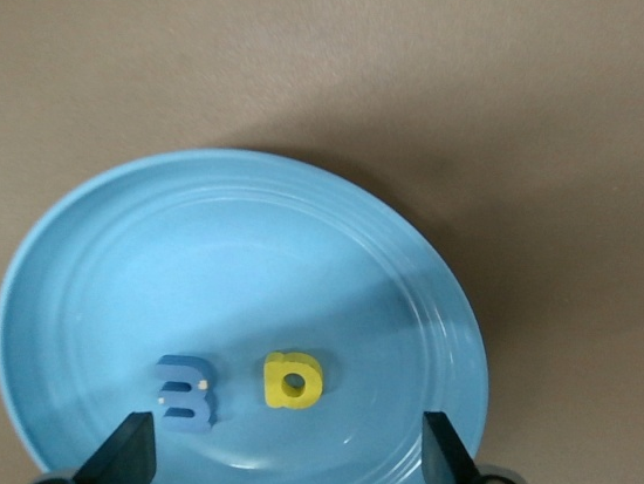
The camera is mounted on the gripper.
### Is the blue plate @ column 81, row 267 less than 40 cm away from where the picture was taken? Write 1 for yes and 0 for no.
1

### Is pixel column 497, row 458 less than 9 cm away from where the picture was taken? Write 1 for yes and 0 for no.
0

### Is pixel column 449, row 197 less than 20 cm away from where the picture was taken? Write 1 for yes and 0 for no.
1

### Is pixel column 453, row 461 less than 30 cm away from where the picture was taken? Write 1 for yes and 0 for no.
1

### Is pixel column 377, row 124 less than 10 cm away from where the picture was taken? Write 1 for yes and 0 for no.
0

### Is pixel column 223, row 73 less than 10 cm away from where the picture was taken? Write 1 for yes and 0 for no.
0

